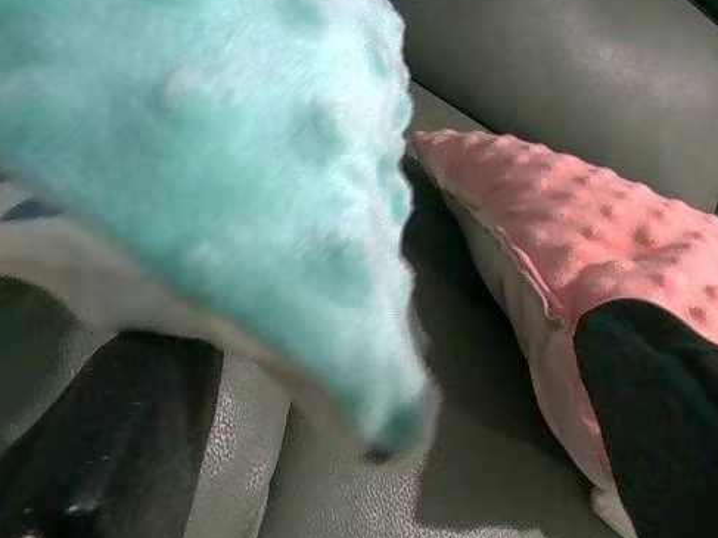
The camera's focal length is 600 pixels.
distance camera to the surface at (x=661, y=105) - 67.0 cm
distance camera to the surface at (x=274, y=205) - 6.9 cm
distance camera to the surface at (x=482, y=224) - 30.9 cm
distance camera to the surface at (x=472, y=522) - 22.0 cm
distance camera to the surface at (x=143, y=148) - 6.4 cm
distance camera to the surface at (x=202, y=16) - 7.0 cm
